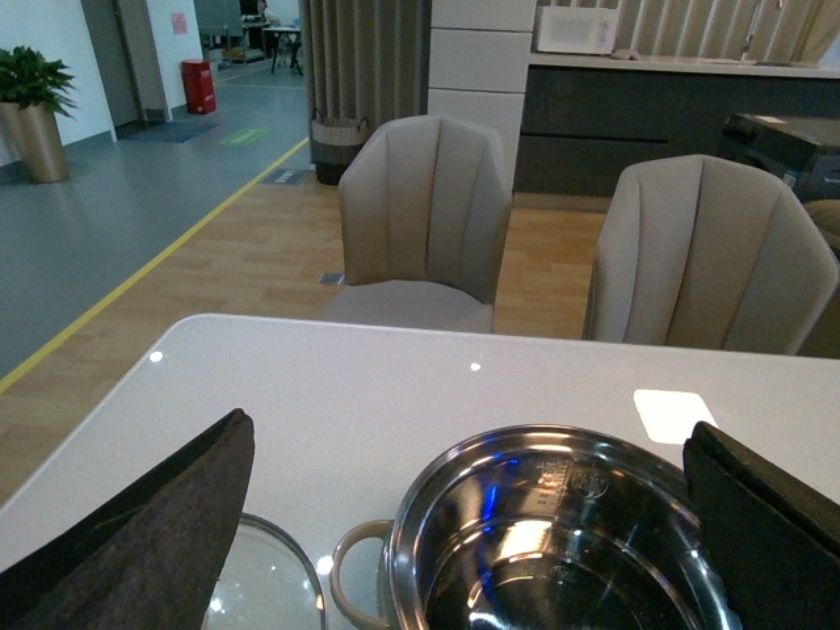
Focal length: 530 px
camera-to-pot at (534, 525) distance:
16 in.
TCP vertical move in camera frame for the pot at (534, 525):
Down.
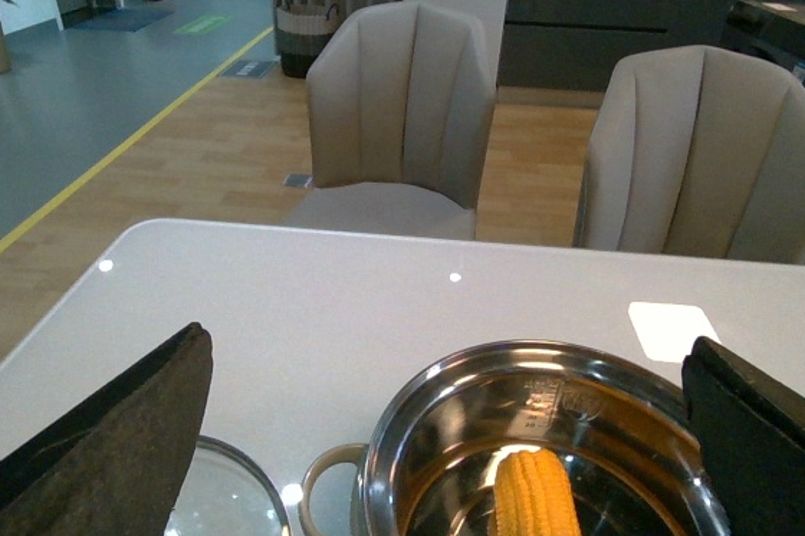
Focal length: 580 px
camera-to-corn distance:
13 in.
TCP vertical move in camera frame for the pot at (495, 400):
Down.
